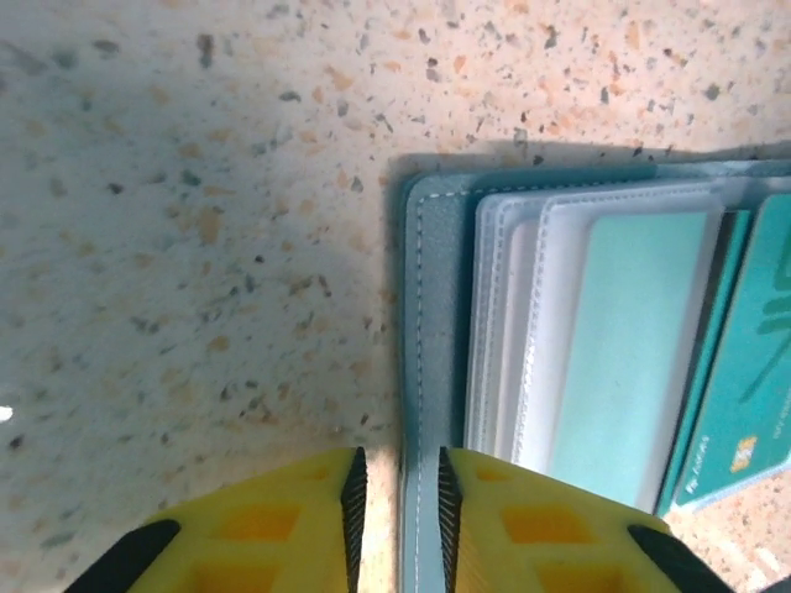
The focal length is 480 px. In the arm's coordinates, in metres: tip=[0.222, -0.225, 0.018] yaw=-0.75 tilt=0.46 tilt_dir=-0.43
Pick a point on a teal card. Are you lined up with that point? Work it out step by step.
Teal card: pixel (743, 431)
Where the gripper would land: (384, 447)
Offset right in the image ≈ 0.105 m
Offset up in the image ≈ -0.019 m (measured parallel to the ground, though from here the point appears above the landing spot)
Image right, in the arm's axes = (cos(yaw), sin(yaw)) = (cos(-0.75), sin(-0.75)) = (0.732, -0.682)
Image up, in the arm's axes = (-sin(yaw), cos(yaw)) = (0.682, 0.732)
Move = offset right × image right + offset up × image up = 0.105 × (0.732, -0.682) + (-0.019) × (0.682, 0.732) = (0.064, -0.086) m
Target = tip + move = (0.222, -0.225) + (0.064, -0.086) = (0.286, -0.311) m
Length of the move = √(0.064² + (-0.086)²) = 0.107 m
Lined up (within 0.02 m)? 0.107 ≥ 0.02, so no
